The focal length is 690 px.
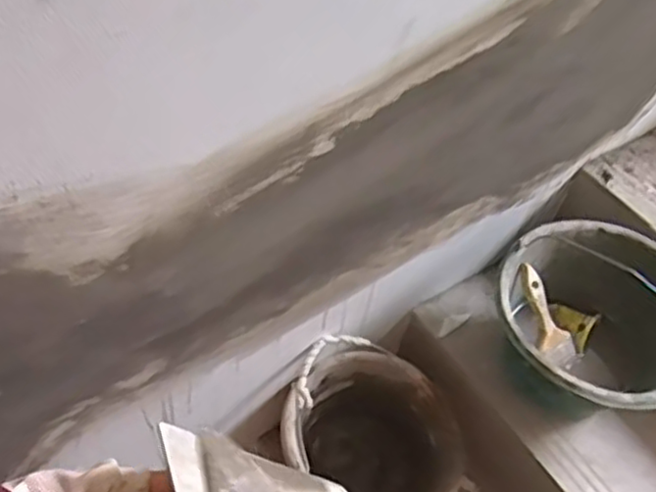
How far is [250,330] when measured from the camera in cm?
81.5

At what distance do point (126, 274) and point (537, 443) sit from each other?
66.1cm

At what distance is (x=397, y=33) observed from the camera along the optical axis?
57.0 centimetres

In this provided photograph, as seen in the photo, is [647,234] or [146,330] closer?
[146,330]

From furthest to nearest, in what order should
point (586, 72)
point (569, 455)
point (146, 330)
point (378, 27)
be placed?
point (569, 455) → point (586, 72) → point (146, 330) → point (378, 27)

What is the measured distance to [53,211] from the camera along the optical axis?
0.486 m

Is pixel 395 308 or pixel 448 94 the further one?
pixel 395 308

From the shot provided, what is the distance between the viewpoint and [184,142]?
1.696 ft

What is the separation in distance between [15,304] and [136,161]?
159mm

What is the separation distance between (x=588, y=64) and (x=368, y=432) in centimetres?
61.2

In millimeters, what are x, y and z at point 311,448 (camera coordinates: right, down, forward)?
(-27, 325, 1097)

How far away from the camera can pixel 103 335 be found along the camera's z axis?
25.18 inches

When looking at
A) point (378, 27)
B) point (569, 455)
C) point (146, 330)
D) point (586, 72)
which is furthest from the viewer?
point (569, 455)

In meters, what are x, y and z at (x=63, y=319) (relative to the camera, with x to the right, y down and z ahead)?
(-0.233, 0.064, 0.586)

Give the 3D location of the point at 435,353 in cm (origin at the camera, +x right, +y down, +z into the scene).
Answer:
(16.4, 16.5, 107.2)

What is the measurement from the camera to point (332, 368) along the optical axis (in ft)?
3.321

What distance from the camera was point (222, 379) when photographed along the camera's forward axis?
0.871 m

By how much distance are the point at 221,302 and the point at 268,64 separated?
0.965 feet

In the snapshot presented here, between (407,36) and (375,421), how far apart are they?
26.62 inches

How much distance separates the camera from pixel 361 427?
1.087 metres

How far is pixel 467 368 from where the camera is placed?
104.9 centimetres

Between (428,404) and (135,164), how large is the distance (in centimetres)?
65.2

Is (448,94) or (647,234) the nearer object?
(448,94)
